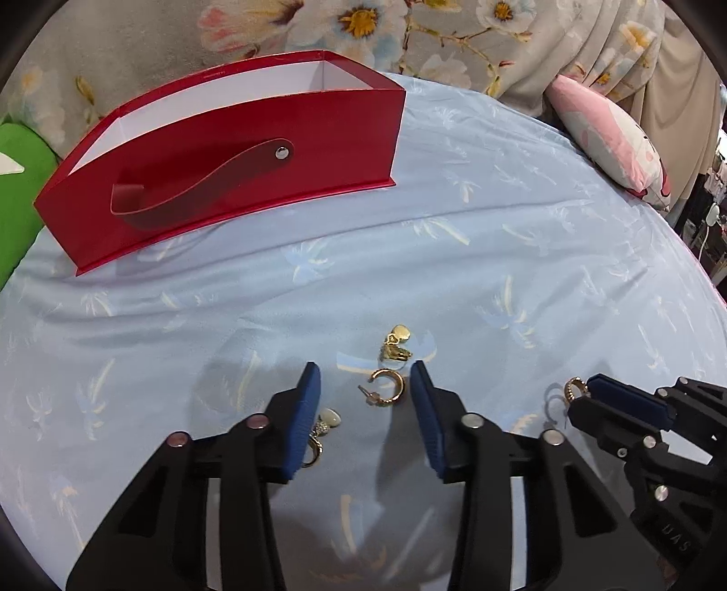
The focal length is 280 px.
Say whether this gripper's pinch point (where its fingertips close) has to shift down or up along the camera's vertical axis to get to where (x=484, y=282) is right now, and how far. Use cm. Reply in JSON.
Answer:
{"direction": "up", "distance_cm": 4.3}

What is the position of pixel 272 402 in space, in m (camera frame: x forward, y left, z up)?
(0.087, 0.031, -0.037)

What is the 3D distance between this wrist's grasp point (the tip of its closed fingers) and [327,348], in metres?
0.021

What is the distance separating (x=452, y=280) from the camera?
17.1cm

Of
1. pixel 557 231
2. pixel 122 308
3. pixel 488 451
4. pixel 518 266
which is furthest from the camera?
pixel 557 231

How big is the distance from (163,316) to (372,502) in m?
0.153

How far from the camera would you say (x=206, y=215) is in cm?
19.4

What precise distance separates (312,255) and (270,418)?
11.7cm

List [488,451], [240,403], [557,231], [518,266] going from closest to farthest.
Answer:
[488,451]
[240,403]
[518,266]
[557,231]

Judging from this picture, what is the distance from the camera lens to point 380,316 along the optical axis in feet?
0.497

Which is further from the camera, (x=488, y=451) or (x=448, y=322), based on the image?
(x=448, y=322)

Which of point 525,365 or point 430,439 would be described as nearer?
point 430,439

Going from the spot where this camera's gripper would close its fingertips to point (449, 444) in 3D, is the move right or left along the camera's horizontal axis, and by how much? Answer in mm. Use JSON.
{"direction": "right", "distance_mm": 25}

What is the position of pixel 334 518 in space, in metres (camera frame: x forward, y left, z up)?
(0.087, 0.012, -0.091)

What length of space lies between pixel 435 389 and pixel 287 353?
0.076 metres

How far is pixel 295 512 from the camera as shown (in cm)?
8.8

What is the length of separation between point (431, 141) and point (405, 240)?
21.7 cm

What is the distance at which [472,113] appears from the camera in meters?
0.381

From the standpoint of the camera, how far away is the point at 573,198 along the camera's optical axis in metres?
0.283

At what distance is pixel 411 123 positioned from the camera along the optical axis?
347 mm

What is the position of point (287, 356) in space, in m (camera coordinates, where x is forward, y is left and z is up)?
(0.133, 0.038, -0.030)

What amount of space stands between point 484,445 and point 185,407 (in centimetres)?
13.1

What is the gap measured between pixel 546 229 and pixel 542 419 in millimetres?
186

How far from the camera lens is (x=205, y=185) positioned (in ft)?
0.497

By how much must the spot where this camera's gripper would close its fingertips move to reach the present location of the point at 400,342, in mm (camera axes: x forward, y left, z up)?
(12, -19, 10)

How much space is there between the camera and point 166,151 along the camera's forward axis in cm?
13.6

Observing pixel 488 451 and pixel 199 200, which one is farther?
pixel 199 200
